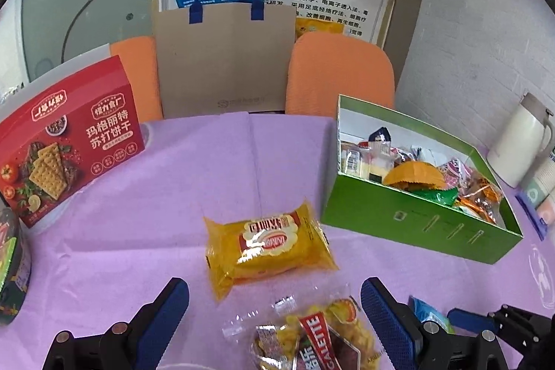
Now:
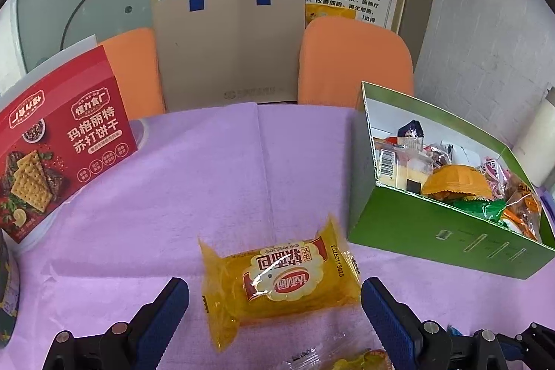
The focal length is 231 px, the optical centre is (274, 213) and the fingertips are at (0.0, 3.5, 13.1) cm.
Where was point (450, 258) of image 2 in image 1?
[412, 239]
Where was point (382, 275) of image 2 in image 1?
[351, 250]
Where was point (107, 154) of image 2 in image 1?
[118, 151]
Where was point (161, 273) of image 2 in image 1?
[168, 245]
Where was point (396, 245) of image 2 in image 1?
[362, 227]
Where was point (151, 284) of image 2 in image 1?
[159, 255]
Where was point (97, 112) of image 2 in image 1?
[113, 114]
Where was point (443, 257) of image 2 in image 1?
[406, 238]
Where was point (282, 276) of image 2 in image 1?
[267, 237]
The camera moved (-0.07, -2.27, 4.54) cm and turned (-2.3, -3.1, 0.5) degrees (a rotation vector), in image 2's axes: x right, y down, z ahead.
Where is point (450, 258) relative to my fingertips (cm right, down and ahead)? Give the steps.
Match in image 1: (412, 239)
Lens distortion: too large to triangulate
Depth by eye ≈ 16.1 cm
Right of the camera ≈ 15.8 cm
Down from the camera ≈ 4.0 cm
From the fingertips = (right, down, depth) − fingertips = (15.8, 4.0, 16.1) − (0.0, 3.5, 13.1) = (15.8, 0.5, 3.0) cm
Is that point where the fingertips would close? no
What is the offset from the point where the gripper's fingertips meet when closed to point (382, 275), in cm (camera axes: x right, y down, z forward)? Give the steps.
Match in image 1: (351, 250)
Lens distortion: too large to triangulate
Depth by eye ≈ 16.4 cm
Right of the camera ≈ 8.6 cm
Down from the camera ≈ 4.9 cm
From the fingertips = (right, down, depth) − fingertips = (8.6, 4.9, 16.4) − (0.0, 3.5, 13.1) = (8.6, 1.4, 3.3) cm
Is that point where the fingertips would close? no
